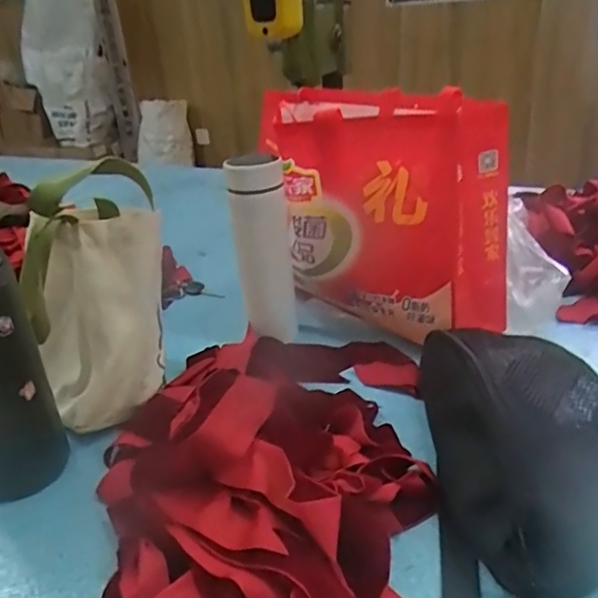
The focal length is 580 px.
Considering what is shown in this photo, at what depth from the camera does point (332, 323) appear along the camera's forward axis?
70.4 cm

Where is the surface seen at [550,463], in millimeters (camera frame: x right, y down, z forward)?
(176, 115, 406)

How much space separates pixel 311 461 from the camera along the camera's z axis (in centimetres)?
46.8

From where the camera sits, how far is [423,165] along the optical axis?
0.559 metres

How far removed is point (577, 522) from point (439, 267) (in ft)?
0.896

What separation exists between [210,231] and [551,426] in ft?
2.943

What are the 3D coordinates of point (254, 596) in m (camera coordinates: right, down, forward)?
(-0.028, 0.184, 0.359)

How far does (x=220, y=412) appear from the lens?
0.445m

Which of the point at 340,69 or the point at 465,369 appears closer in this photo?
the point at 465,369

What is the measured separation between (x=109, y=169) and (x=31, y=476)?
0.283 metres

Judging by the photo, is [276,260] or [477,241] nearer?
[477,241]

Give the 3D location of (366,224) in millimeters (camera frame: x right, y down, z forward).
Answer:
(71, -78, 611)

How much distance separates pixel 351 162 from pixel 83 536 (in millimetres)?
418

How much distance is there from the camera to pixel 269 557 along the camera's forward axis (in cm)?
37.0

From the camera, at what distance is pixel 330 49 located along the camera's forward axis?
1.008 m

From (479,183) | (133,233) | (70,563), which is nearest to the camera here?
(70,563)

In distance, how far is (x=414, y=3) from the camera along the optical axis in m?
2.368

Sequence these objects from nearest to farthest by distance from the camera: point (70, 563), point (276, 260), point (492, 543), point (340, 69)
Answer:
point (492, 543), point (70, 563), point (276, 260), point (340, 69)

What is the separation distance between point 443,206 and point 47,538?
17.95 inches

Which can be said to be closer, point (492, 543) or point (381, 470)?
point (492, 543)

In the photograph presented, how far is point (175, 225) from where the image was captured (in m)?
1.141

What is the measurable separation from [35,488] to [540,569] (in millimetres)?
407

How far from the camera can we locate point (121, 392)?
0.533m
